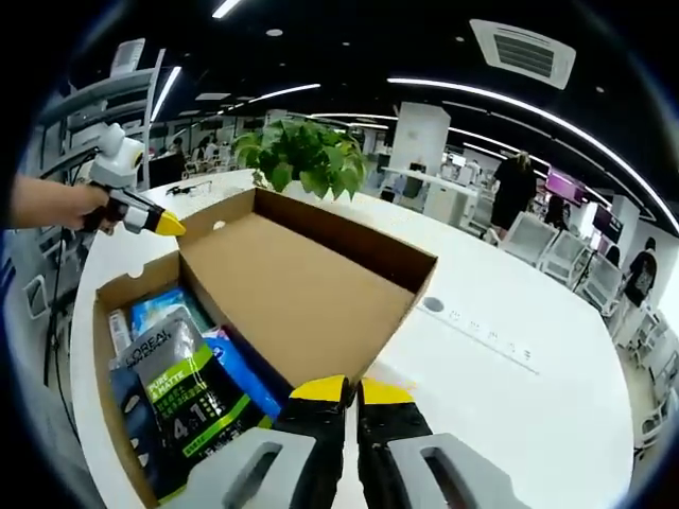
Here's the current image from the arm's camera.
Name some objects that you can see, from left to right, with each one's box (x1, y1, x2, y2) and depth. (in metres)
brown cardboard box: [94, 189, 436, 507]; 0.206 m
blue plastic packet: [203, 330, 281, 420]; 0.160 m
green potted plant: [233, 120, 366, 199]; 0.487 m
white office chair: [469, 194, 493, 234]; 2.515 m
white office chair: [499, 212, 559, 266]; 1.423 m

